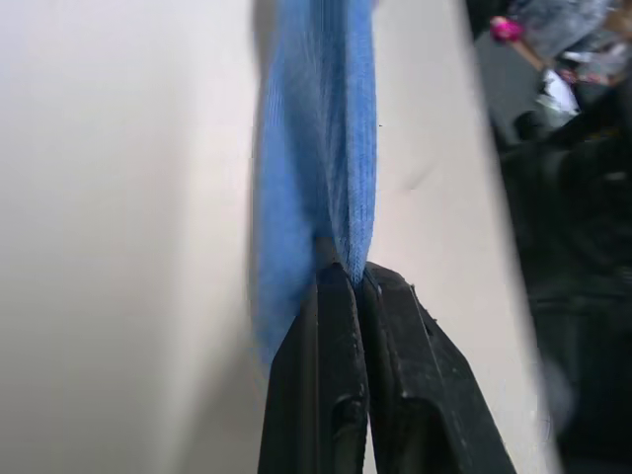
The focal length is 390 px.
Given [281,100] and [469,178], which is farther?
[469,178]

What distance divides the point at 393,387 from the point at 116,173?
84 millimetres

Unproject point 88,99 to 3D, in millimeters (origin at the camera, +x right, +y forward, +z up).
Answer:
(-61, 104, 36)

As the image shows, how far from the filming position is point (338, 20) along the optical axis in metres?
0.09

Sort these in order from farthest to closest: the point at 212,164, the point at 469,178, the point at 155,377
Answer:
the point at 469,178, the point at 212,164, the point at 155,377

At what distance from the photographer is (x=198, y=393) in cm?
8.7

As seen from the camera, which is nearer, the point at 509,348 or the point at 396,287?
the point at 396,287

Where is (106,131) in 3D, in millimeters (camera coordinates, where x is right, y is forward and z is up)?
(-55, 103, 27)

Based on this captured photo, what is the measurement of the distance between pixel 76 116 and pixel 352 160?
72 millimetres

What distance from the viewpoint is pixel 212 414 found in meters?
0.09

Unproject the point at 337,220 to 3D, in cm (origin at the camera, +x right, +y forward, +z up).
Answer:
(0.5, 9.8, 0.4)

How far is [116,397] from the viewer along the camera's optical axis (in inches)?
3.18

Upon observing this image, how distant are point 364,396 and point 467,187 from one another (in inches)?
4.33

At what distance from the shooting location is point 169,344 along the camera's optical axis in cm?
8.9

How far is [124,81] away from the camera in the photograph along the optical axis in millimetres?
111

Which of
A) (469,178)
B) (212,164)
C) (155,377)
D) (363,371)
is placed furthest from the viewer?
(469,178)

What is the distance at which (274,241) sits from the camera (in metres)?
0.10

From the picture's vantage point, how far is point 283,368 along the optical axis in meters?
0.06

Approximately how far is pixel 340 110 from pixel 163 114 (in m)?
0.05

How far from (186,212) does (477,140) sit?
0.396 feet

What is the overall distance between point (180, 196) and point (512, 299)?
0.11 meters

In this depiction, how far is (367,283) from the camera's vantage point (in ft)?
0.26
